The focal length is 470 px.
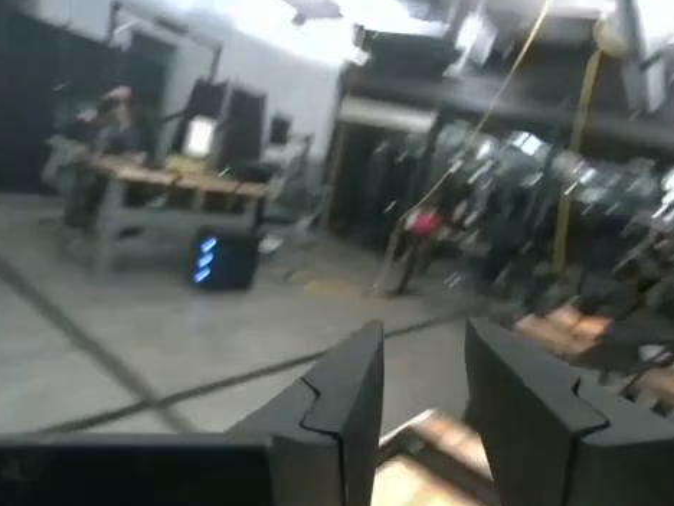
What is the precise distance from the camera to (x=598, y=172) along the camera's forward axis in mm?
4030

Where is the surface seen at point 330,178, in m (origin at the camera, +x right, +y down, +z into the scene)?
(-0.063, -0.872, 5.503)

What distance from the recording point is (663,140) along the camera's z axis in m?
3.676

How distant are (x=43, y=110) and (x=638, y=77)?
4893 millimetres

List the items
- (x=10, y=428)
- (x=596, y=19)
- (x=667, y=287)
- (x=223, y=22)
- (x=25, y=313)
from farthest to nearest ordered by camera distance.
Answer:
1. (x=223, y=22)
2. (x=596, y=19)
3. (x=25, y=313)
4. (x=10, y=428)
5. (x=667, y=287)

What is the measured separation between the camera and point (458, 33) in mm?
4496

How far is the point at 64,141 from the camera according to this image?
445.0cm

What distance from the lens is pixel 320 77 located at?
516.4 centimetres

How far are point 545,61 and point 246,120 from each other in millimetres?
2863

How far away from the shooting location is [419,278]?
550.4cm

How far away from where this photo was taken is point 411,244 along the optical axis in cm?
498.4

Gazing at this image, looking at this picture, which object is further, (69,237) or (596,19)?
(69,237)

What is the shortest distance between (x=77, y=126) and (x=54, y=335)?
253.0 cm

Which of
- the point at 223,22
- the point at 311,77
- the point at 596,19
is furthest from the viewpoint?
the point at 311,77

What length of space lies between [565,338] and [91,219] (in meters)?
3.790

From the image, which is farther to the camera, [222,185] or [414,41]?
[414,41]

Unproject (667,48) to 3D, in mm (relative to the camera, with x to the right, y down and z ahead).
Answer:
(2455, -1527, 3214)

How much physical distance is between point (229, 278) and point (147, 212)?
0.788 metres

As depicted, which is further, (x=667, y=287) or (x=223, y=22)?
(x=223, y=22)

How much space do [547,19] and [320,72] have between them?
2.359 meters

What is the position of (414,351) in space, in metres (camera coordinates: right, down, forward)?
(0.600, 0.758, 3.563)

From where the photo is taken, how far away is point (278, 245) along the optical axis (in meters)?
5.483

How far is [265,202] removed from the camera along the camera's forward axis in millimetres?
4249
